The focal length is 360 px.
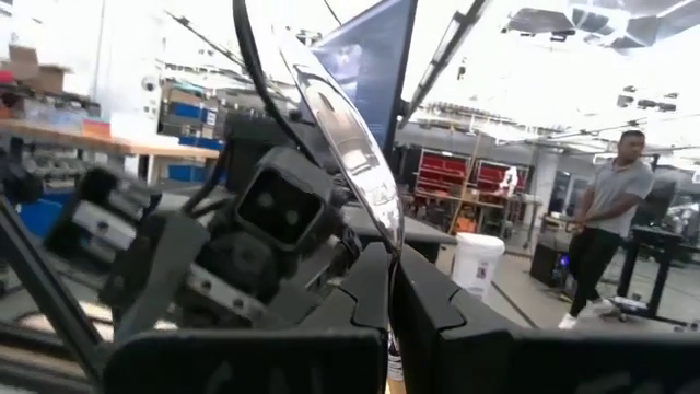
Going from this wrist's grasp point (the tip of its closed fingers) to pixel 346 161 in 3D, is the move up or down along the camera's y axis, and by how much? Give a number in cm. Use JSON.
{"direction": "up", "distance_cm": 2.9}

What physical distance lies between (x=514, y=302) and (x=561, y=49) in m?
3.160

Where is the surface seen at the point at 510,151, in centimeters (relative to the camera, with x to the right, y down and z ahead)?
(219.8, -66.9, 492.6)

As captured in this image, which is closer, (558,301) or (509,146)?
(558,301)

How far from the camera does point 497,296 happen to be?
3606 millimetres

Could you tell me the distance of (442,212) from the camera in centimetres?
509.2

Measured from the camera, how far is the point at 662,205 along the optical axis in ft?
11.325

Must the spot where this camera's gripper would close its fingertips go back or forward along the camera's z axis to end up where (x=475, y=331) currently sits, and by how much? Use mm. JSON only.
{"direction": "back", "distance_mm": 52}

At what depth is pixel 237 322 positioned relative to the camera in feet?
0.628

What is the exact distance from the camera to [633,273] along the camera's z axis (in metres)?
3.794

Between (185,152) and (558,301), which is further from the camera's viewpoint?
(558,301)

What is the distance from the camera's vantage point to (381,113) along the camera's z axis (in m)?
0.791

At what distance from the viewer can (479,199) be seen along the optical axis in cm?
500.7

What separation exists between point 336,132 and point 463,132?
5.215m

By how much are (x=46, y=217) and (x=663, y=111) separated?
20.905 feet

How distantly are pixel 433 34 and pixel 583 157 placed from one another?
282.9 centimetres

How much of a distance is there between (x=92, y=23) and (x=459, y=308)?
4.602 meters

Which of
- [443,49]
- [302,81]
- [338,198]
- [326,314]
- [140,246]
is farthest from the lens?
[443,49]

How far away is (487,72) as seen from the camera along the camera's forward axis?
489.5 cm

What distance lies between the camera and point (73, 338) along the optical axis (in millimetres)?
347

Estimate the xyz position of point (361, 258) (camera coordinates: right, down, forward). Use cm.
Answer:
(0.2, 1.6, 9.2)

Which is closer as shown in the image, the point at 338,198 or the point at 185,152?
the point at 338,198

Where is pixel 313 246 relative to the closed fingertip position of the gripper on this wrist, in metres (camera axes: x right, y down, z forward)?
(-0.036, 0.011, 0.109)

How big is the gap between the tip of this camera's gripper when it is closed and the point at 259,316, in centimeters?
11.2

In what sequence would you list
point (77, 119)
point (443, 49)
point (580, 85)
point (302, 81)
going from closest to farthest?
point (302, 81)
point (77, 119)
point (443, 49)
point (580, 85)

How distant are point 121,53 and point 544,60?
5035mm

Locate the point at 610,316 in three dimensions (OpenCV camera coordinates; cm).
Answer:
(260.4, 119.2, 352.2)
